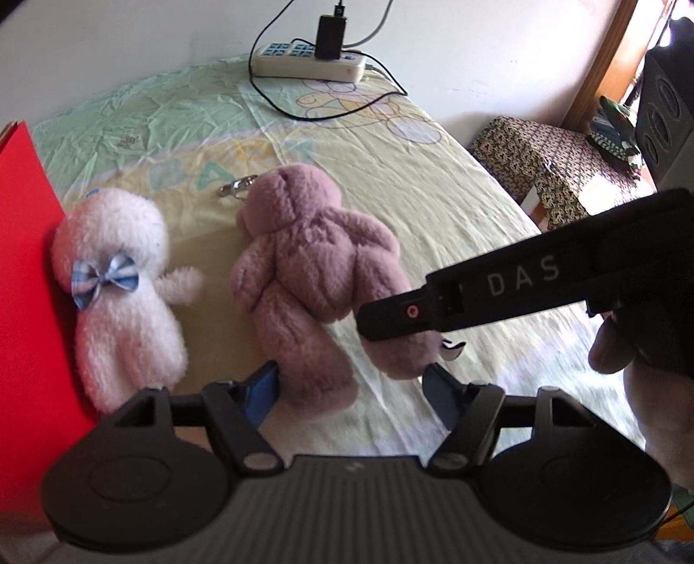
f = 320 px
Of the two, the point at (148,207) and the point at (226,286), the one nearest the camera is the point at (148,207).
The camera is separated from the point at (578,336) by 21.9 centimetres.
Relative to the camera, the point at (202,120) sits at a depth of 30.1 centimetres.
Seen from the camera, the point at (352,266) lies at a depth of 16.1 centimetres.
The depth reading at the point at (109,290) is 12.8 centimetres.
